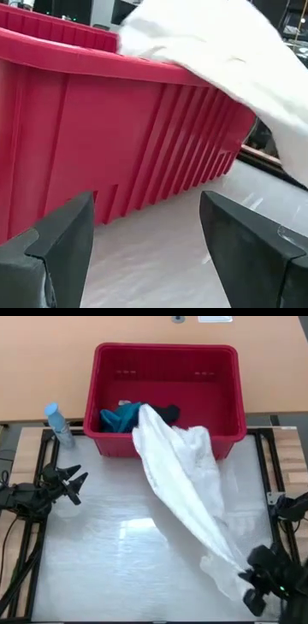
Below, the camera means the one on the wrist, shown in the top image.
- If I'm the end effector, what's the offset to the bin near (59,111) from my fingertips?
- Travel 5.6 centimeters left, 1.6 centimeters up and 10.8 centimeters forward.
